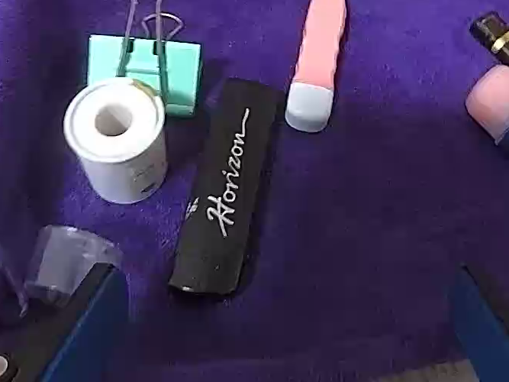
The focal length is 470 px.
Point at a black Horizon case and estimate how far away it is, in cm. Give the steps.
Location: (228, 189)
Opposite edges: (194, 182), (263, 197)
Size in pixels = √((263 − 194)² + (197 − 182)²) = 71 px
Real size ≈ 2.2 cm
Depth = focal length × real size / size in pixels = 470 × 2.2 / 71 = 14.6 cm
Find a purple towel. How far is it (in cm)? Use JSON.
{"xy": [373, 248], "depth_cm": 15.5}
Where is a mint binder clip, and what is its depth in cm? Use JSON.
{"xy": [146, 65], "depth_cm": 15.9}
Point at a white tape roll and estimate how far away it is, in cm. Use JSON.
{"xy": [117, 141], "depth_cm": 12.8}
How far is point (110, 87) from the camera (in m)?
0.136
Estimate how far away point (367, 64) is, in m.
0.197
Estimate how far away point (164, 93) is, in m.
0.162
